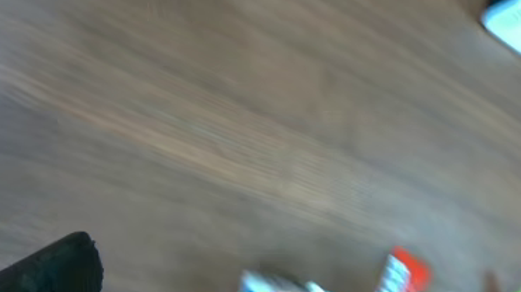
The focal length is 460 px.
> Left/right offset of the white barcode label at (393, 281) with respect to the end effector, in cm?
right by 4.9
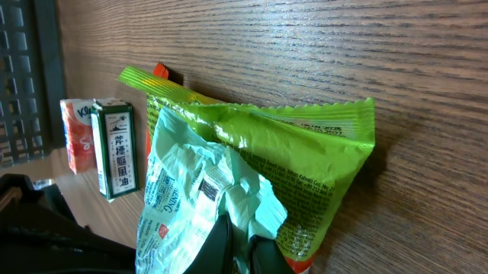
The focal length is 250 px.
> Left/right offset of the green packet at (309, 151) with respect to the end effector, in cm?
right by 2.5
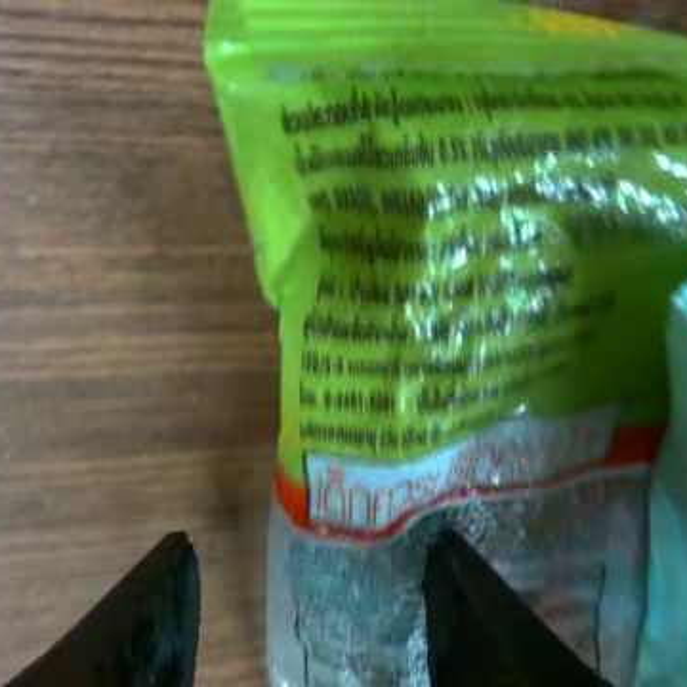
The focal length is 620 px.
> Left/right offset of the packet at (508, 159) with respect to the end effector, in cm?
right by 2.3
